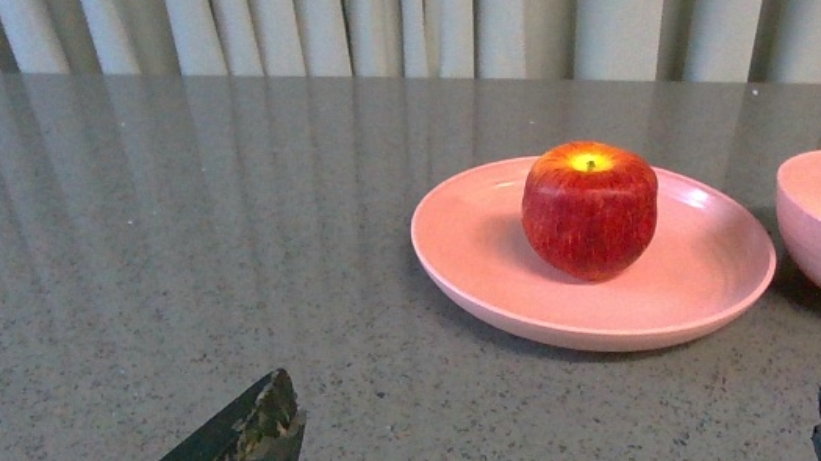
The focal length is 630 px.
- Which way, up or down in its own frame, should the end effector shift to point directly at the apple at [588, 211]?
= down
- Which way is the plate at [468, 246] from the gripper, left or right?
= left
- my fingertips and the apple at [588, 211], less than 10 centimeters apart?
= no
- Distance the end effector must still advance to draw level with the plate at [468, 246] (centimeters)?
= 23.7
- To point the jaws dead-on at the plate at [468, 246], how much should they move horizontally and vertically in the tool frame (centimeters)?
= left 2.1, down 11.2
